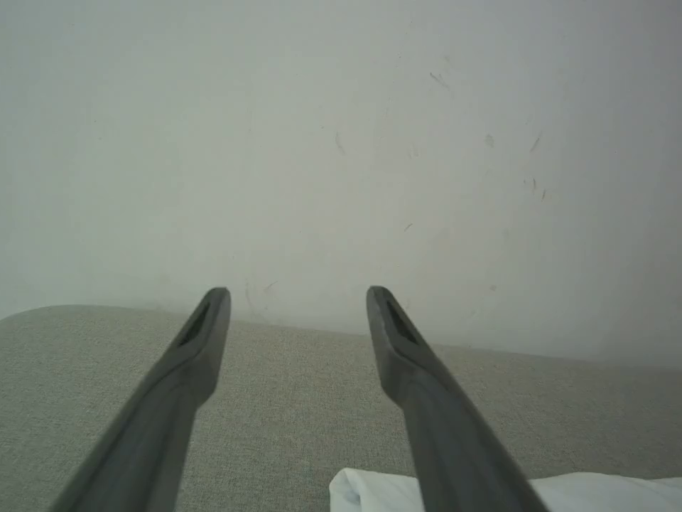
Prompt: How far back from the lens is the surface at (355,189)? Measure in centimeters. Number only.
Response: 50.4

Prompt: How far back from the lens is the surface at (445,130)? Measure in centimeters. Number only.
Response: 47.7

Prompt: How far back from the lens is the surface at (354,39)? Measure in centimeters. Number only.
Response: 43.7

Prompt: How far back from the lens is the surface at (627,429)? Measure in centimeters. Number only.
Response: 30.6

